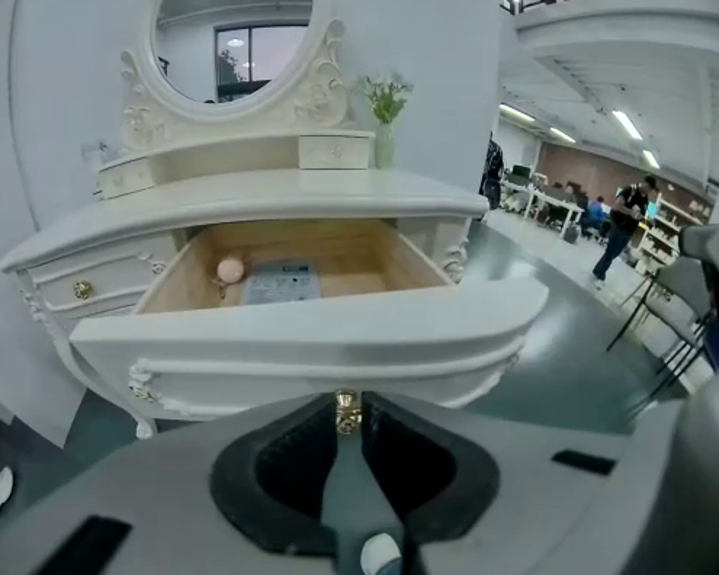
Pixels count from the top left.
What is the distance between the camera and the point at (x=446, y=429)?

Depth: 69 mm.

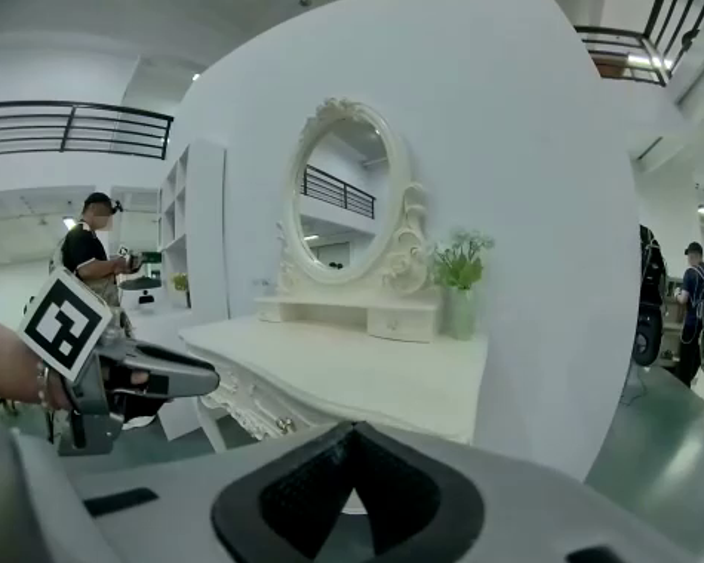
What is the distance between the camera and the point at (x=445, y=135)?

Depth: 593 mm.

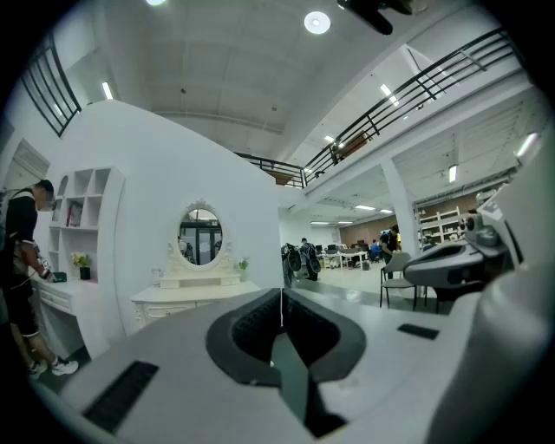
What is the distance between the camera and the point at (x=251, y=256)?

Depth: 1410 mm.

